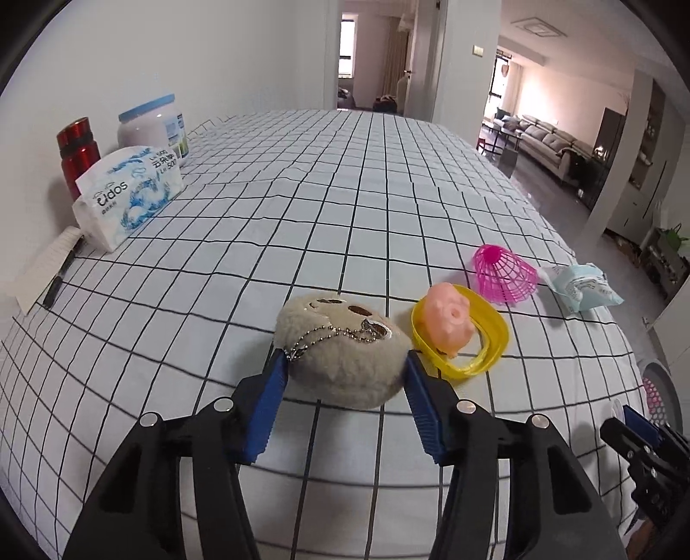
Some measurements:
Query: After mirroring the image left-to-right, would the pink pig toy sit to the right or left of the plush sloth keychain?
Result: left
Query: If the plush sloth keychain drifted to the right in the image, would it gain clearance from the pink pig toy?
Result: no
